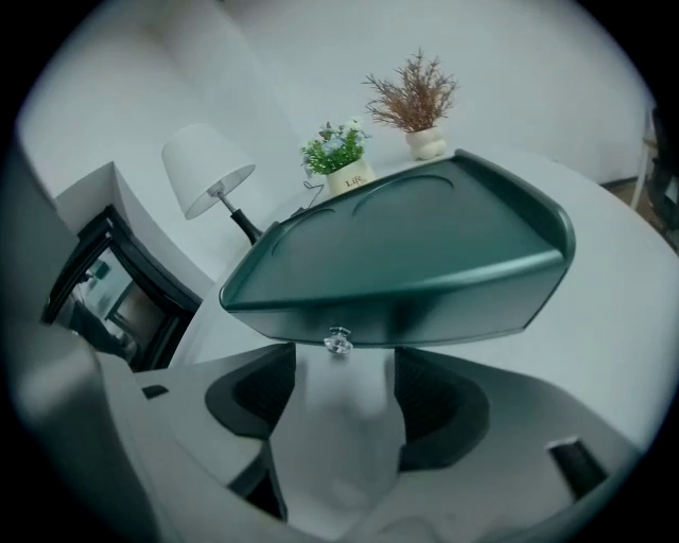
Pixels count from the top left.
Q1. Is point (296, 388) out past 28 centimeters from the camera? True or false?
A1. false

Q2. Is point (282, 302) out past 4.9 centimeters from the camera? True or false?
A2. true

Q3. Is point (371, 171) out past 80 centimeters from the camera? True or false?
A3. false

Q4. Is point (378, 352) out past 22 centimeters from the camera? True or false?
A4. false

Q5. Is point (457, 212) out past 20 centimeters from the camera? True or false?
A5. false

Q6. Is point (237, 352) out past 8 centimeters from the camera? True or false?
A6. true

